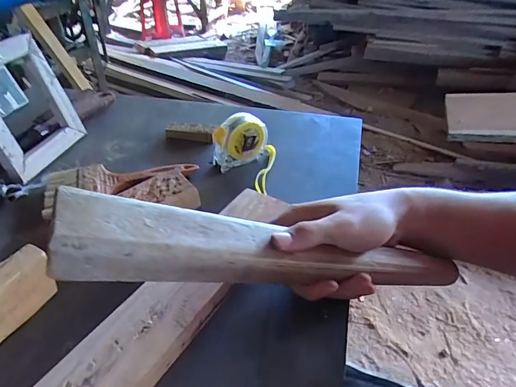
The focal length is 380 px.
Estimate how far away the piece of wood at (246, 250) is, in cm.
29.2
